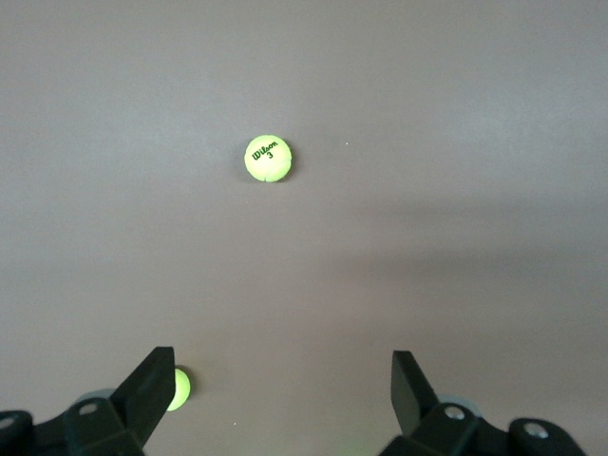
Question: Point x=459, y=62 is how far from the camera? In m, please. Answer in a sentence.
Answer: In camera coordinates, point x=459, y=62 has a depth of 0.551 meters.

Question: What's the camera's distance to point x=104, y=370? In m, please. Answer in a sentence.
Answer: From the lens, point x=104, y=370 is about 0.643 meters away.

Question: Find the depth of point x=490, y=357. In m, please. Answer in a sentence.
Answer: The range from the camera to point x=490, y=357 is 0.634 meters.

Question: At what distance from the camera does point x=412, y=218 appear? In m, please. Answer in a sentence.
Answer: Point x=412, y=218 appears at a camera distance of 0.593 meters.

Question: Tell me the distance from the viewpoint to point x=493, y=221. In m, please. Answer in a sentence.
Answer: The photo places point x=493, y=221 at a depth of 0.593 meters.

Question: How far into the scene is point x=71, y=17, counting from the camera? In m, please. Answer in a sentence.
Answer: The z-distance from the camera to point x=71, y=17 is 0.545 meters.

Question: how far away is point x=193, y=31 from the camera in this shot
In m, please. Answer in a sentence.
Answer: The range from the camera to point x=193, y=31 is 0.547 meters.

